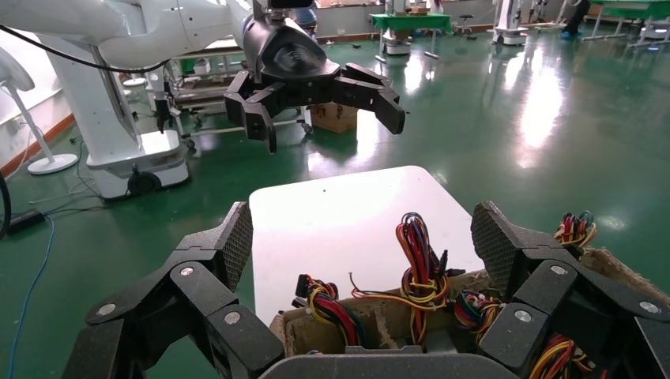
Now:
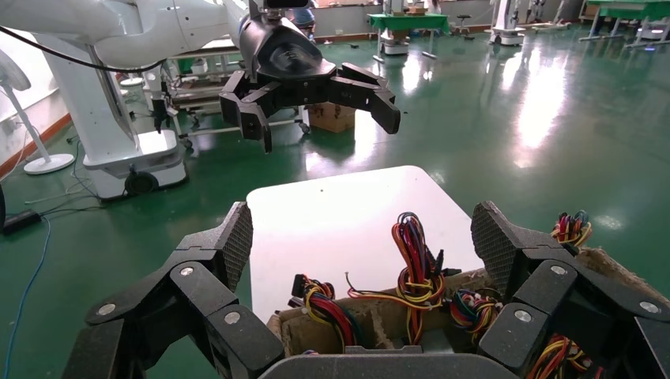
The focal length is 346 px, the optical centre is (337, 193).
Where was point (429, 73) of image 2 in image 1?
[431, 73]
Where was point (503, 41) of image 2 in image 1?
[506, 41]
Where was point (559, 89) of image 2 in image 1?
[562, 89]
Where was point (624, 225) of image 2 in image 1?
[627, 225]
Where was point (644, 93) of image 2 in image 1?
[647, 93]
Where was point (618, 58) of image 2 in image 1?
[621, 58]
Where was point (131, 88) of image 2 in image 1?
[134, 88]
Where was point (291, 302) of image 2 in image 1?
[295, 303]
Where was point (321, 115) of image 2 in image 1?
[324, 115]
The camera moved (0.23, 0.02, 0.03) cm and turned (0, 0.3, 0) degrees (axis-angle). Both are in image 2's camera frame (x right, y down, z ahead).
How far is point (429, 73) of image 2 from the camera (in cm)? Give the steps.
Match in image 1: (431, 73)
Lens distortion: small
Corrected for the turn = (431, 73) rotated by (0, -0.3, 0) degrees = (429, 73)
Parallax in x = 429 − 429 = 0 px, too small to triangulate
Depth ≈ 424.4 cm
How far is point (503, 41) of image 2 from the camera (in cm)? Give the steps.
Match in image 1: (506, 41)
Lens distortion: small
Corrected for the turn = (506, 41) rotated by (0, -0.3, 0) degrees = (504, 41)
Parallax in x = 504 − 503 = 1 px, too small to triangulate
Depth ≈ 563.3 cm
